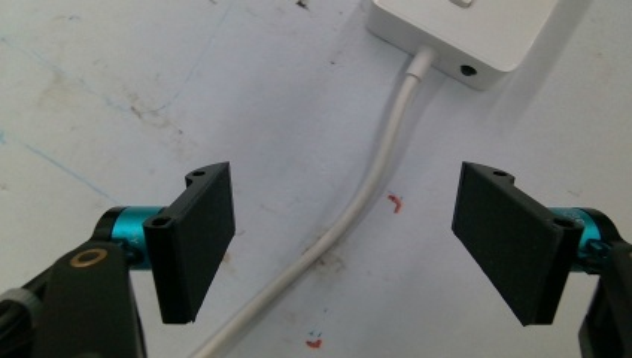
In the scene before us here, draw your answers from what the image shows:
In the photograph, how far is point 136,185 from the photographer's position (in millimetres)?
205

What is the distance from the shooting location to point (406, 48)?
19.1 cm

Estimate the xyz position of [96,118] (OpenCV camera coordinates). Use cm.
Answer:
(-14.4, -4.0, 20.9)

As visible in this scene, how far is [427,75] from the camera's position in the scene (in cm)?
19.4

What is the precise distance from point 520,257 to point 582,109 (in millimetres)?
161

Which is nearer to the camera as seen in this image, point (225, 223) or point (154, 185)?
point (225, 223)

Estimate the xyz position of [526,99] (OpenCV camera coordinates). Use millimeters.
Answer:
(124, -47, 189)

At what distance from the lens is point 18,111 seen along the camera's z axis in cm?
21.4

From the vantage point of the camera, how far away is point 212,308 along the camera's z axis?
0.644 ft

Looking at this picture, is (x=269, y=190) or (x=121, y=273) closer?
(x=121, y=273)

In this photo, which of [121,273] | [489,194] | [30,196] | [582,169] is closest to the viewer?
[121,273]

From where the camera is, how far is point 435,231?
0.19 m

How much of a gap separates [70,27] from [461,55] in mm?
247

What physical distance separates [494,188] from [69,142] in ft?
0.80

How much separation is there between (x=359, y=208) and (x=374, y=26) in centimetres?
10.7

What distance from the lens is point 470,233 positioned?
0.350 feet

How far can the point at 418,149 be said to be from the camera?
0.630 ft

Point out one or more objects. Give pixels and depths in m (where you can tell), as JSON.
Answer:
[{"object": "white power cord", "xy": [373, 185]}, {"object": "white power strip", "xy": [464, 36], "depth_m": 0.166}]
